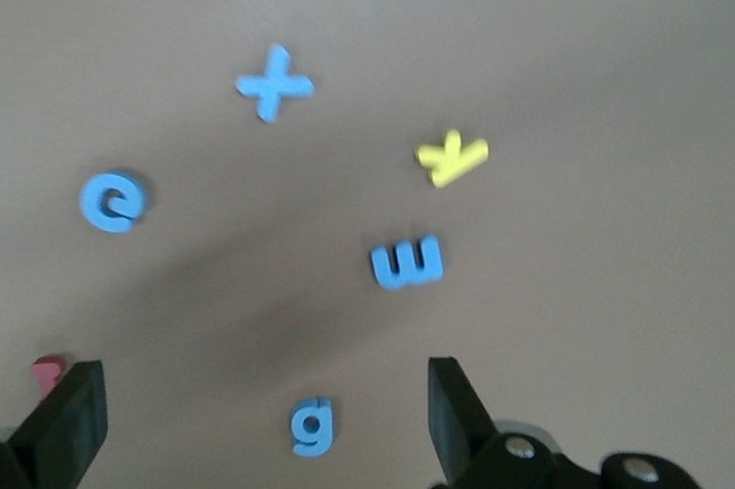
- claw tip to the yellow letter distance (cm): 16.6
